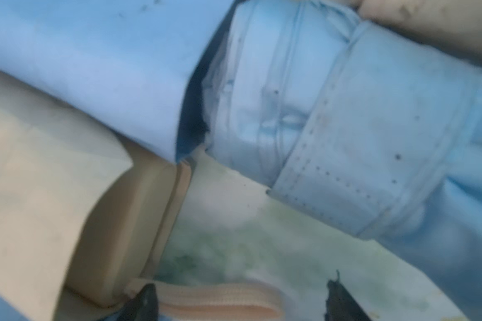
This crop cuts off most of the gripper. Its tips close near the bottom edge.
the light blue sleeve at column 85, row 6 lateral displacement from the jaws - 4.2 centimetres to the left
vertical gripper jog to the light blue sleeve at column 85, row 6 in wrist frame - 8.5 centimetres up
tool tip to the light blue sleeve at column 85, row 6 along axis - 2.1 centimetres
